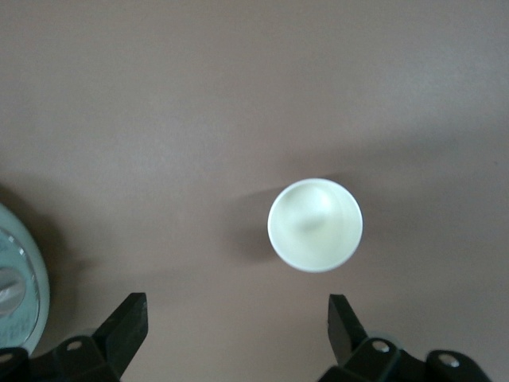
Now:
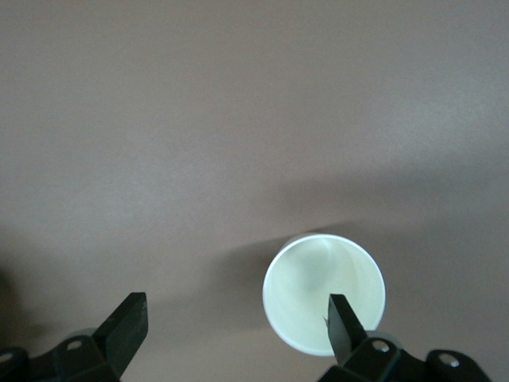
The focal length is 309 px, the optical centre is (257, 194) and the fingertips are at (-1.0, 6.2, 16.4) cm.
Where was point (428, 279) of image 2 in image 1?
[406, 221]
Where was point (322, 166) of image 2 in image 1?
[318, 126]
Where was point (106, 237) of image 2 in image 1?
[134, 188]
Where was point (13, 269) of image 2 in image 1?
[57, 215]
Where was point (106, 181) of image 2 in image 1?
[132, 140]
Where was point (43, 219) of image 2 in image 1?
[80, 173]
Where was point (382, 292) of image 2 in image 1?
[362, 223]
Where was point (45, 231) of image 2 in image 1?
[82, 183]
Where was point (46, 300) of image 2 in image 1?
[86, 240]
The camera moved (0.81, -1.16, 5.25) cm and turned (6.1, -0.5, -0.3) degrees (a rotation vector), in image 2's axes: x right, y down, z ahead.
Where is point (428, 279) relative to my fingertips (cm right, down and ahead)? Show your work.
In image 1: (406, 221)
Lens distortion: small, but the parallax is too slight for a reliable depth
Depth by eye: about 27.4 cm
Right of the camera: about 15.3 cm
Down from the camera: about 7.6 cm
Offset = (right, down, depth) - fingertips = (15.3, 7.6, 27.4) - (-1.0, 6.2, 16.4) = (16.3, 1.4, 11.0) cm
Is that point where the fingertips would close? no
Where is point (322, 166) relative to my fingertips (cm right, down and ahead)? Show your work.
In image 1: (318, 126)
Lens distortion: small
With the camera's turn undone = (318, 126) rotated by (-6.1, 0.5, 0.3) degrees = (320, 160)
Disparity in y = 160 - 166 = -6 px, too small to triangulate
Depth by eye: about 27.6 cm
Right of the camera = (x - centre x) * depth / focal length = (322 - 257) * 27.6 / 309 = 5.8 cm
Down from the camera = (y - centre y) * depth / focal length = (166 - 194) * 27.6 / 309 = -2.5 cm
Offset = (right, down, depth) - fingertips = (5.8, -2.5, 27.6) - (-1.0, 6.2, 16.4) = (6.8, -8.7, 11.2) cm
Is that point where the fingertips would close? no
